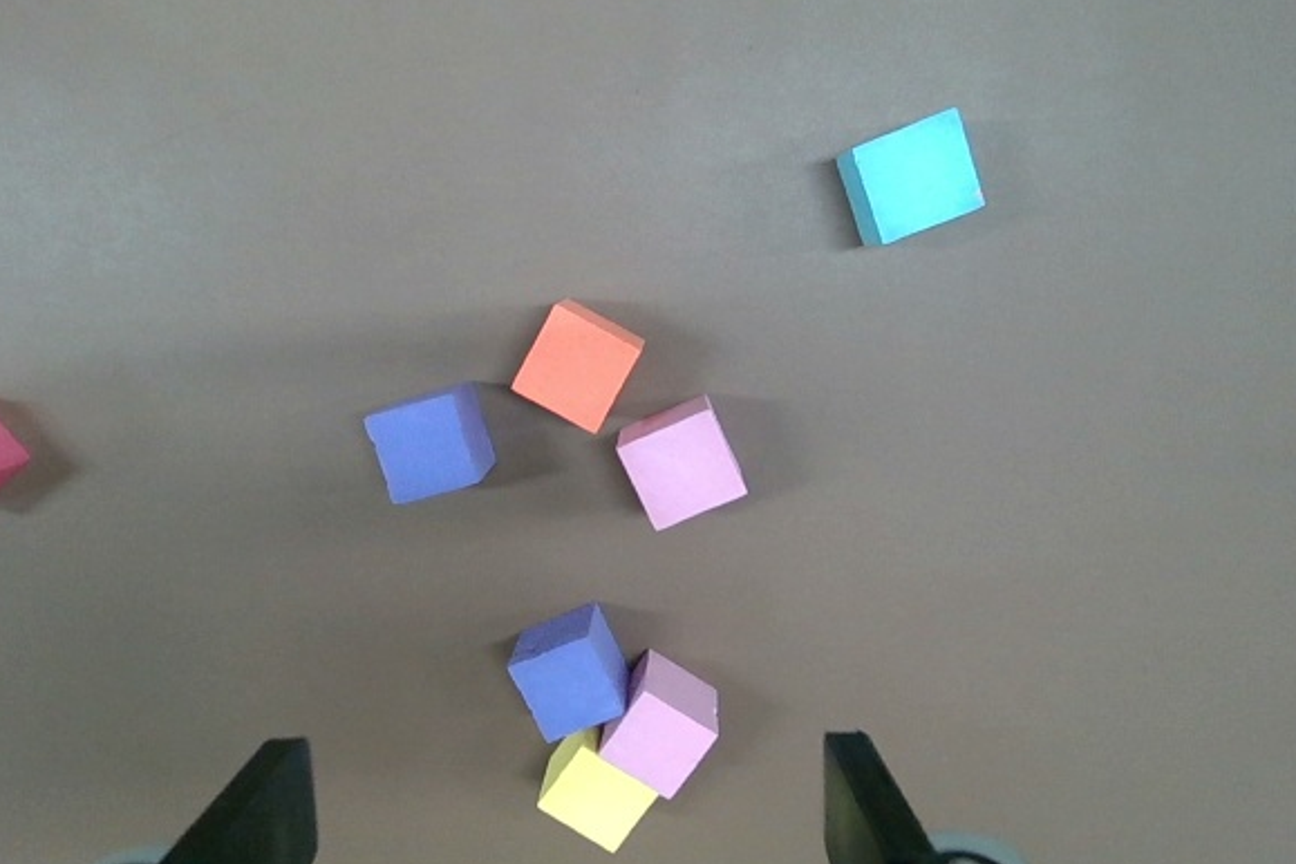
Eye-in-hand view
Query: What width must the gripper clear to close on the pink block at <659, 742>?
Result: 5.9 cm
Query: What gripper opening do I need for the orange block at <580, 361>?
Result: 5.8 cm
